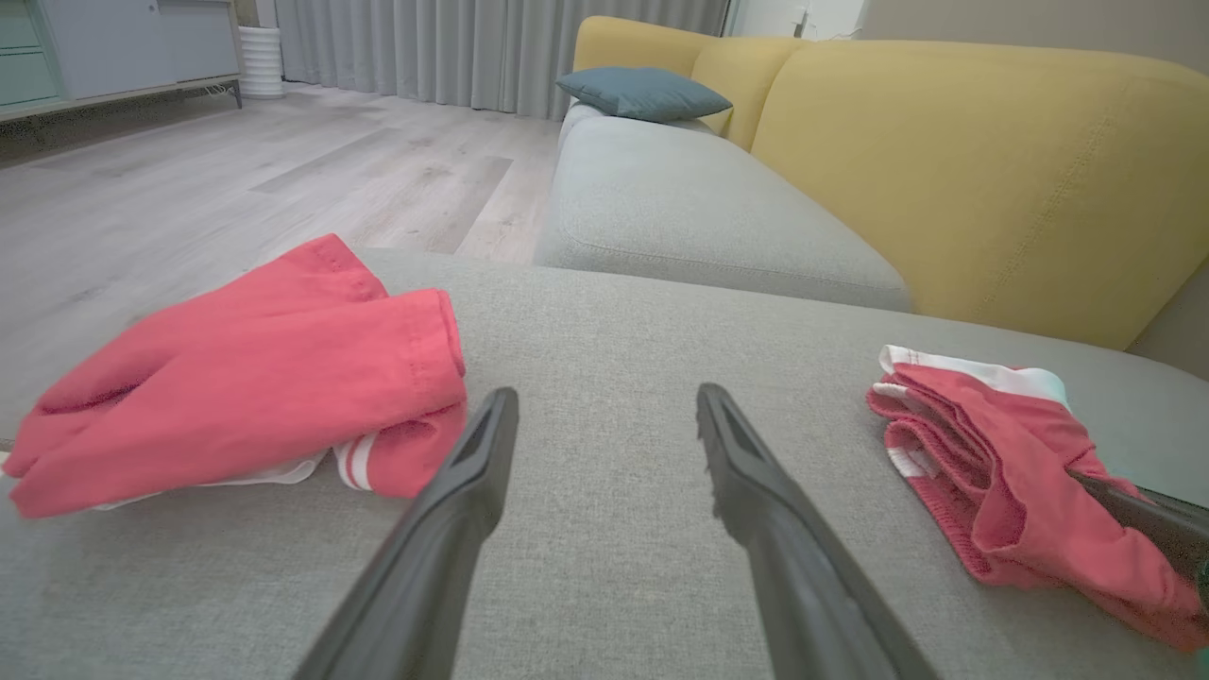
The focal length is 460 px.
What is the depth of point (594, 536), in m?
0.20
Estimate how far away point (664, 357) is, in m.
0.32
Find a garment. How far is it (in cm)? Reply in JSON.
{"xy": [988, 440], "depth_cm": 21.4}
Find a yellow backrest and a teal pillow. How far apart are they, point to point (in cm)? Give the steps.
Yellow backrest: at (1005, 161), depth ≈ 59.3 cm
Teal pillow: at (653, 95), depth ≈ 151.1 cm
Offset in the image plane ≈ 71.8 cm
Depth offset = 151.1 - 59.3 = 91.8 cm
Total distance = sqrt(offset in the image plane^2 + depth offset^2) = sqrt(71.8^2 + 91.8^2) = 116.5 cm
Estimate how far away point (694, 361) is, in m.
0.32
